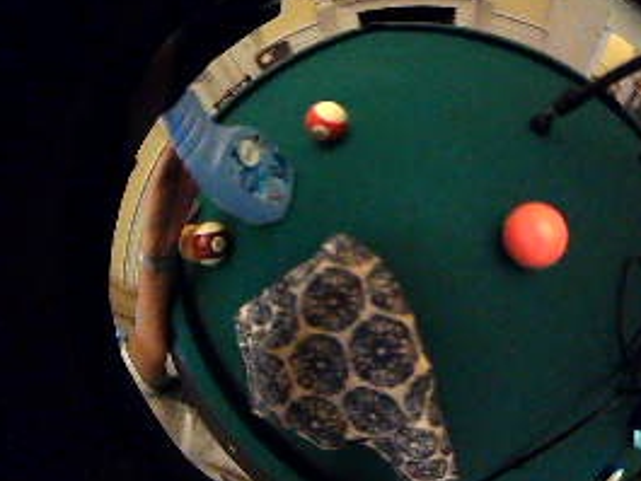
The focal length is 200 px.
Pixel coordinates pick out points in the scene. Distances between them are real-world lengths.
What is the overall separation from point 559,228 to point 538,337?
10.5cm

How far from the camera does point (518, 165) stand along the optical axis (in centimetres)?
13.8

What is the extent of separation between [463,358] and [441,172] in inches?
7.72

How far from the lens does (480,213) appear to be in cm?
14.7

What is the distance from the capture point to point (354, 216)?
212 millimetres

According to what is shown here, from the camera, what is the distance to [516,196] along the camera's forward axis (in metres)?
0.130

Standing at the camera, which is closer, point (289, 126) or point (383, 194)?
point (383, 194)

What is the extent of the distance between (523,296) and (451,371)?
97 millimetres

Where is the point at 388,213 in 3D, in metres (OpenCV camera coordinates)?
(0.069, -0.028, 0.195)

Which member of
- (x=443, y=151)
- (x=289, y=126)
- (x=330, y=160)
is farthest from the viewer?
(x=289, y=126)

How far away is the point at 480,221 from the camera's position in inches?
5.72

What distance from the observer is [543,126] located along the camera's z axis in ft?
0.373

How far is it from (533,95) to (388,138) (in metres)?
0.363

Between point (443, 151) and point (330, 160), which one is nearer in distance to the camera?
point (443, 151)

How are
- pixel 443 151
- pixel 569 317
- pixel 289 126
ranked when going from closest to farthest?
pixel 569 317, pixel 443 151, pixel 289 126

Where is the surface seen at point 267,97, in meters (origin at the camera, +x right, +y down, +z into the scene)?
(-0.222, -0.443, 0.543)

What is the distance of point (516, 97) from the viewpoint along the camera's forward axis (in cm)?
17.0

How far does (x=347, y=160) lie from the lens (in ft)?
0.817

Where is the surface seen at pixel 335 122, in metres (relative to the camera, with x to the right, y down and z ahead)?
(0.007, -0.148, 0.226)

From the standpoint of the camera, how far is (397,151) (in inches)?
8.71

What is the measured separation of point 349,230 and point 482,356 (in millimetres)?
179

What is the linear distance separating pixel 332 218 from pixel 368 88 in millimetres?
308

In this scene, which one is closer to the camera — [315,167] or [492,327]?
[492,327]
